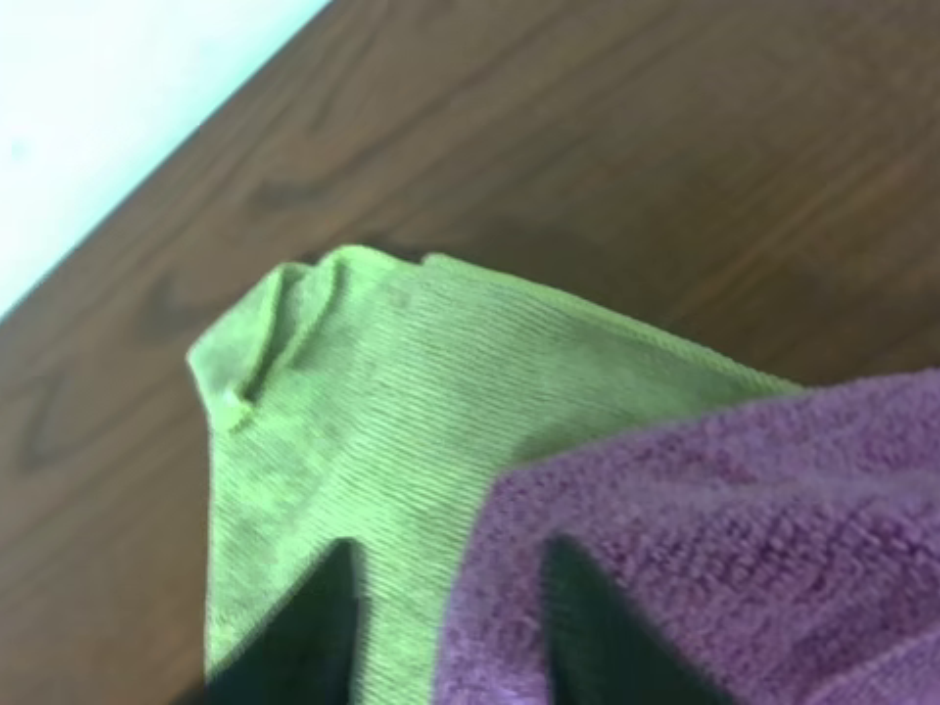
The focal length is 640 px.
I want to know how far the purple cloth @ x=803, y=529 is from the camera. Answer in cm. Number only.
11.0

How much left-right adjustment before the fingers are lined up with the green cloth @ x=353, y=392? Answer in cm. Number only. Use signs: + is right.
-2.9

left or right for the purple cloth @ x=803, y=529
right

